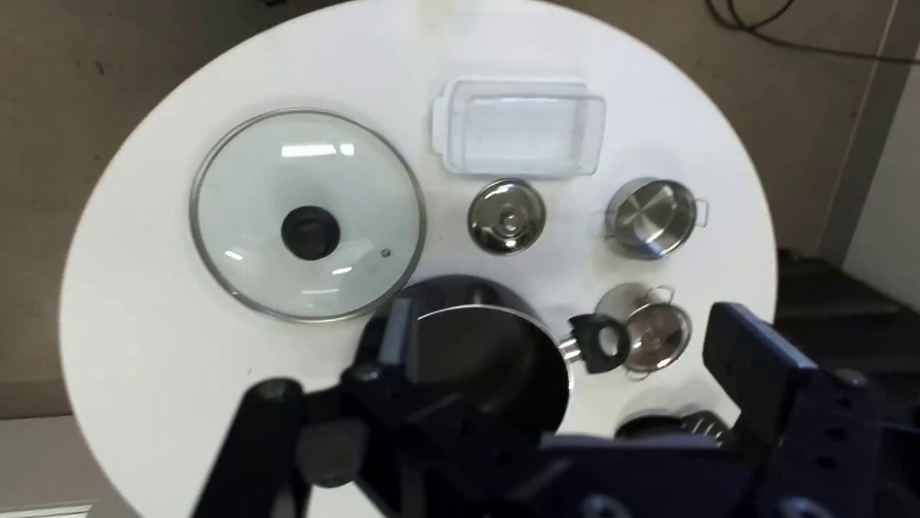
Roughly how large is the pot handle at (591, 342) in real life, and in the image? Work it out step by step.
Physical span ≈ 6.6 cm
Opposite edges: (570, 335), (627, 354)
Span in pixels = √((627 − 570)² + (354 − 335)²) = 60 px
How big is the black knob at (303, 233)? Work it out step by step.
Physical span ≈ 5.6 cm
Opposite edges: (281, 233), (339, 233)
Span in pixels = 339 − 281 = 58 px
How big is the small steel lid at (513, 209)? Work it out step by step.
Physical span ≈ 8.9 cm
Opposite edges: (478, 245), (534, 189)
Span in pixels = √((534 − 478)² + (245 − 189)²) = 79 px
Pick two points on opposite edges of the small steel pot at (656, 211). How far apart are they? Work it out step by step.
Physical span ≈ 8.7 cm
Opposite edges: (656, 178), (656, 258)
Span in pixels = 258 − 178 = 80 px
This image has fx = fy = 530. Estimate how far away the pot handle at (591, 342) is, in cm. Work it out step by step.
Depth = focal length × physical span / span in pixels = 530 × 6.6 / 60 = 58.3 cm
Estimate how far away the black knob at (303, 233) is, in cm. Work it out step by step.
Depth = focal length × physical span / span in pixels = 530 × 5.6 / 58 = 51.2 cm
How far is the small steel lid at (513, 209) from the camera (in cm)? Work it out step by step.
Depth = focal length × physical span / span in pixels = 530 × 8.9 / 79 = 59.7 cm
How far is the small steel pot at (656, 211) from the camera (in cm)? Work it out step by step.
Depth = focal length × physical span / span in pixels = 530 × 8.7 / 80 = 57.6 cm
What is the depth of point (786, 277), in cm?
139.7
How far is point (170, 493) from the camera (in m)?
0.693
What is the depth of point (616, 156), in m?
0.582
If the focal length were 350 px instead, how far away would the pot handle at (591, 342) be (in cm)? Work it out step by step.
Depth = focal length × physical span / span in pixels = 350 × 6.6 / 60 = 38.5 cm
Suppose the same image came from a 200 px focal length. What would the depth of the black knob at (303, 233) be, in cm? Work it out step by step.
Depth = focal length × physical span / span in pixels = 200 × 5.6 / 58 = 19.3 cm
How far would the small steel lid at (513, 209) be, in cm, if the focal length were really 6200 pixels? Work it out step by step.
Depth = focal length × physical span / span in pixels = 6200 × 8.9 / 79 = 698.5 cm
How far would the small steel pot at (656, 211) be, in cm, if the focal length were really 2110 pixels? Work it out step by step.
Depth = focal length × physical span / span in pixels = 2110 × 8.7 / 80 = 229.5 cm
